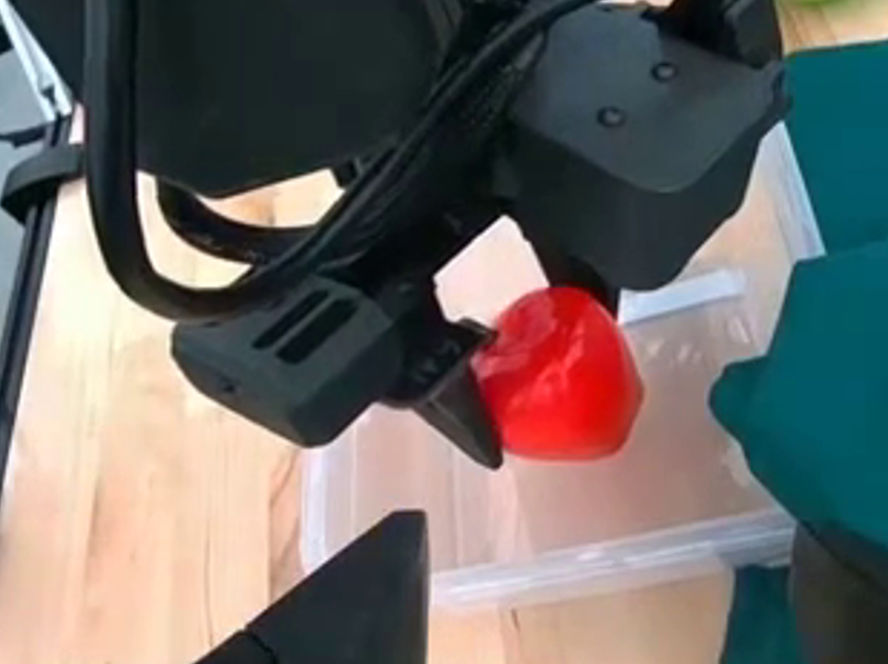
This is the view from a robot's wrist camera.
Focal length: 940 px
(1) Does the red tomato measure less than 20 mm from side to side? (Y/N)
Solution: N
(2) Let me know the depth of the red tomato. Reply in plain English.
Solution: The red tomato sits about 288 mm away.
